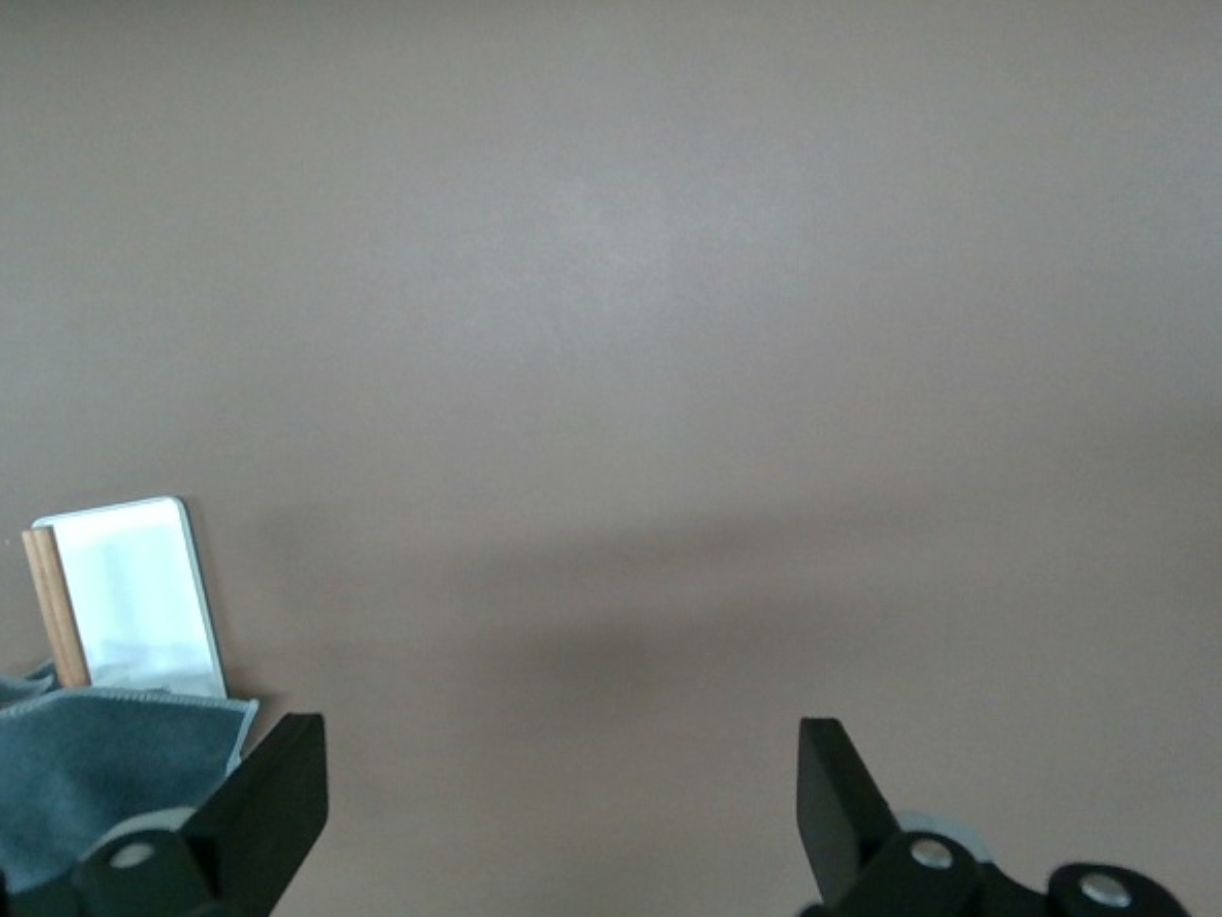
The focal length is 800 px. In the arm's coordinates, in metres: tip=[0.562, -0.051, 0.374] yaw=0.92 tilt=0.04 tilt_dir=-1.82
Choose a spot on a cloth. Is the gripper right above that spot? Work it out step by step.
Cloth: pixel (58, 767)
Going straight down, the gripper lands at: (623, 464)
Error right in the picture ≈ -0.319 m
Error up in the picture ≈ -0.150 m
Picture right, in the arm's axes = (cos(yaw), sin(yaw)) = (cos(0.92), sin(0.92)) = (0.606, 0.796)
Picture up, in the arm's axes = (-sin(yaw), cos(yaw)) = (-0.796, 0.606)
Move = error right · picture right + error up · picture up = -0.319 · (0.606, 0.796) + (-0.150) · (-0.796, 0.606) = (-0.074, -0.345) m
New position = tip + move = (0.562, -0.051) + (-0.074, -0.345) = (0.488, -0.396) m
Distance to move = √((-0.074)² + (-0.345)²) = 0.353 m
Lined up (within 0.02 m)? 0.353 ≥ 0.02, so no
